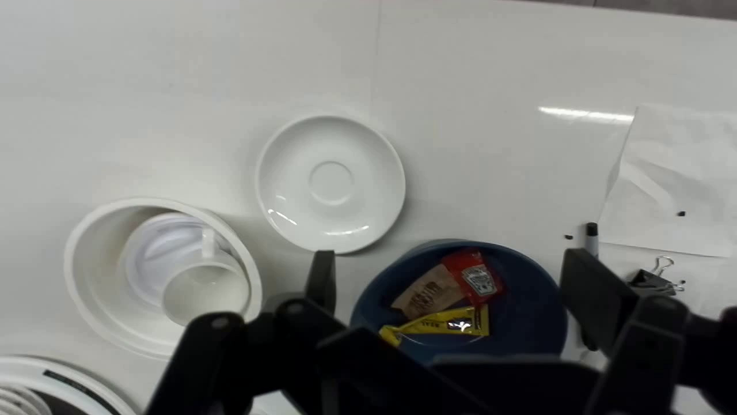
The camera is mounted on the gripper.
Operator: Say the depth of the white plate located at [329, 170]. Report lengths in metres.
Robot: 0.354 m, roughly.
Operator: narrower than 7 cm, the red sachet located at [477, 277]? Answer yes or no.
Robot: Yes
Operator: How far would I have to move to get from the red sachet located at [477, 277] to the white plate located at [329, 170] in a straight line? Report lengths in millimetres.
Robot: The distance is about 158 mm.
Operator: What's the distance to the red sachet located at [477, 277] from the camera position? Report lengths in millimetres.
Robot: Maybe 369 mm.
